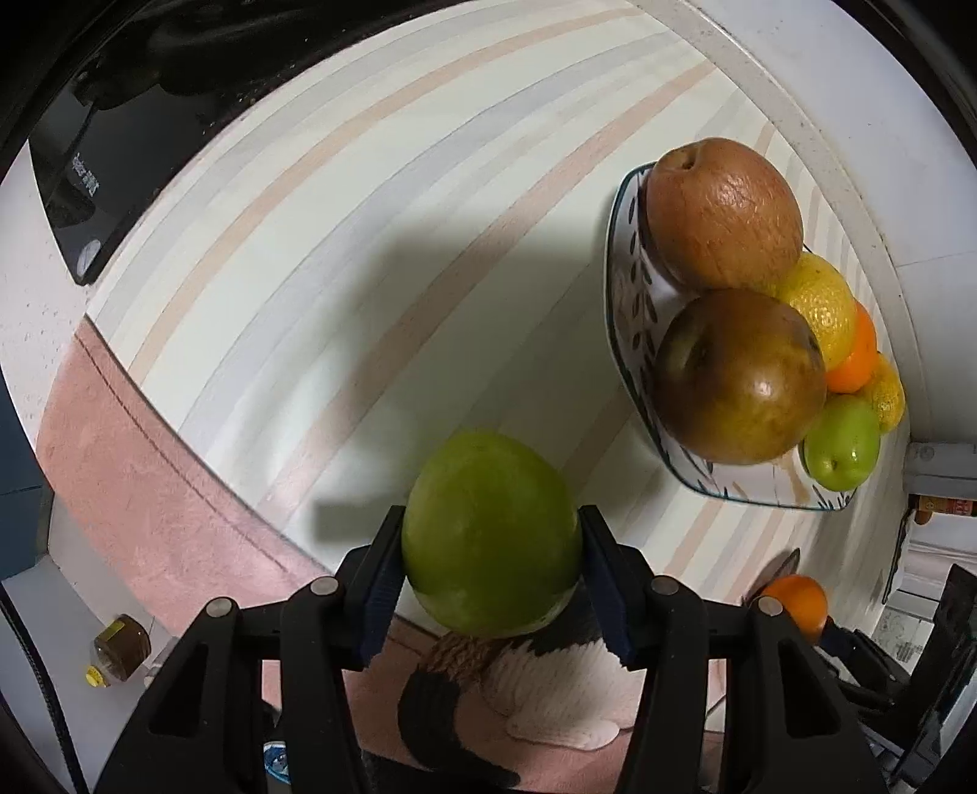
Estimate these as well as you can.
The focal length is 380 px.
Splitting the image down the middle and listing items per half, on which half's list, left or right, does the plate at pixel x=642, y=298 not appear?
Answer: left
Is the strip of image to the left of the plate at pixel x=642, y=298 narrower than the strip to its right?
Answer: no
